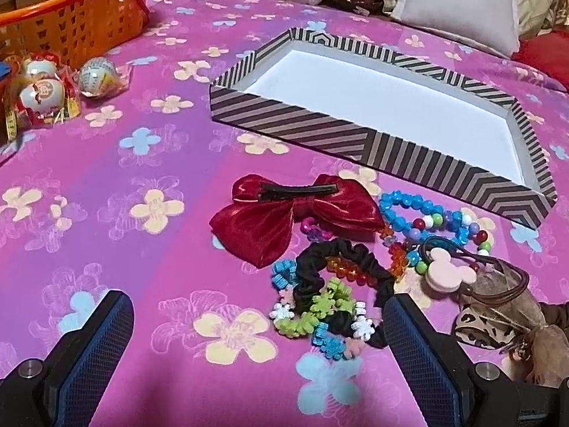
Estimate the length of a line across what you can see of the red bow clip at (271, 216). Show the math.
Physical size ≈ 10.9 cm
Edge pixels: (211, 232), (368, 192)
Size in the image = √((368 − 211)² + (232 − 192)²) = 162 px
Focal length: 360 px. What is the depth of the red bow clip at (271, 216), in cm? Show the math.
Depth = focal length × physical size / size in the image = 360 × 10.9 / 162 = 24.2 cm
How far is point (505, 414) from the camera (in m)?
0.052
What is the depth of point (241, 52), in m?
0.470
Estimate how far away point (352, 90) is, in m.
0.390
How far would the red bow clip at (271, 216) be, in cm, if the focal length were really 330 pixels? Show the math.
Depth = focal length × physical size / size in the image = 330 × 10.9 / 162 = 22.2 cm
